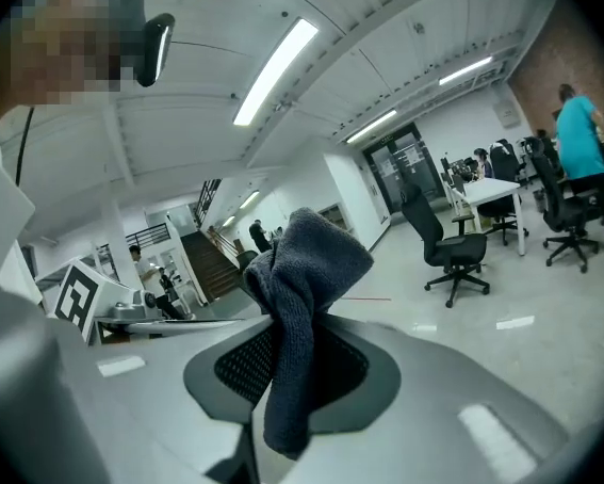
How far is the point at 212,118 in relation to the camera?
1.471 meters

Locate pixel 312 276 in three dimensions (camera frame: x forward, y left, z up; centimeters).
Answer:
(9.0, -0.6, -2.0)

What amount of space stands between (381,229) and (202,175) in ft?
13.258

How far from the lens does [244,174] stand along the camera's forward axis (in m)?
2.858

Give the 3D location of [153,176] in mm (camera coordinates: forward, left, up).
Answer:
(1721, 2152, 945)

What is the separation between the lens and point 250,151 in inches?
96.01

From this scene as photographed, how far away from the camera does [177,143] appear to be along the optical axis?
1.520 m

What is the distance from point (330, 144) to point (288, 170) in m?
1.143

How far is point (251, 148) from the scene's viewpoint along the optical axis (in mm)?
2393

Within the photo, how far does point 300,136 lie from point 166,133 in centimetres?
228.0

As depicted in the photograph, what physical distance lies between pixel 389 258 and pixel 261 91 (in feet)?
9.279

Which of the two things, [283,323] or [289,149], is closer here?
[283,323]

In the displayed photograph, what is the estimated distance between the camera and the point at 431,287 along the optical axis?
4.610 ft

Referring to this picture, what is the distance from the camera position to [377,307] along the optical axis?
1590 mm

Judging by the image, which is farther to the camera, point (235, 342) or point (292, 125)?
point (292, 125)

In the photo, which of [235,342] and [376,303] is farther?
[376,303]

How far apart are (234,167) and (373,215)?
3.202 metres

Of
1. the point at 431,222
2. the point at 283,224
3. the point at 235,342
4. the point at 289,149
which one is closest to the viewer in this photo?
the point at 235,342

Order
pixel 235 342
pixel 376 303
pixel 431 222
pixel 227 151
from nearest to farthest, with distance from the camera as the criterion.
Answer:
1. pixel 235 342
2. pixel 431 222
3. pixel 376 303
4. pixel 227 151

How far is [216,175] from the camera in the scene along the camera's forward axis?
2422 millimetres

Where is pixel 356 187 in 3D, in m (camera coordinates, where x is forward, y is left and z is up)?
(3.486, -1.253, 1.257)

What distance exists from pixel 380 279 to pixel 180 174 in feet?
10.995

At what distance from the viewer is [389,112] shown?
2.118 meters
